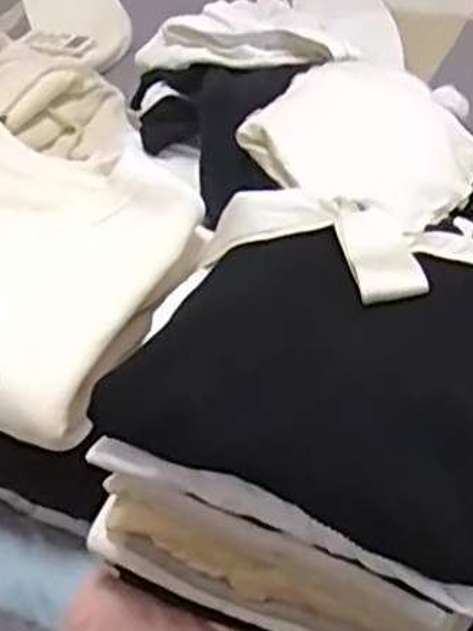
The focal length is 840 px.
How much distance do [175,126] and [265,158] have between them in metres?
0.154

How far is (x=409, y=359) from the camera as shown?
507 mm

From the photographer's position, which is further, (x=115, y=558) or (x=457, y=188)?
(x=457, y=188)

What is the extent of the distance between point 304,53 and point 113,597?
1.943 ft

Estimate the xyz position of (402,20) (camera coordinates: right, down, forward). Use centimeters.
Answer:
(24.2, -43.1, 118.5)

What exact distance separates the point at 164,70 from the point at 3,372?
463mm

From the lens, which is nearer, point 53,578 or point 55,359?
point 55,359

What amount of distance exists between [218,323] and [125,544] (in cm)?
17.6

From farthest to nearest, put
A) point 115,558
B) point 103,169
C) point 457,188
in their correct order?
point 457,188
point 103,169
point 115,558

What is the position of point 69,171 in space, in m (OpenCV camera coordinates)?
(-0.134, -0.118, 0.698)

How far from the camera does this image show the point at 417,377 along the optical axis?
503 mm

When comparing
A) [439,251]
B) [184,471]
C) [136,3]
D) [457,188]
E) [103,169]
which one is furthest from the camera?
[136,3]

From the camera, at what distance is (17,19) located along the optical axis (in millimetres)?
1280

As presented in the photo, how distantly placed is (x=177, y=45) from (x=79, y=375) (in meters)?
0.481

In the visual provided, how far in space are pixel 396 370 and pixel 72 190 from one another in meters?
0.314

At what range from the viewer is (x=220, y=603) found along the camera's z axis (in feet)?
1.951

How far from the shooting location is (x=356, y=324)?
52.2 cm

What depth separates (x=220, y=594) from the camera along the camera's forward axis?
587 millimetres

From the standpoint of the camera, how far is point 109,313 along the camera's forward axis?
60.5 centimetres

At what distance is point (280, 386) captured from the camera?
0.501 m

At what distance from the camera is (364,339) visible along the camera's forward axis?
51.6 cm

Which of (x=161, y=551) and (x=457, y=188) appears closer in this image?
(x=161, y=551)

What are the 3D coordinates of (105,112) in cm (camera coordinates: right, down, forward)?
(-17.0, -26.9, 112.4)
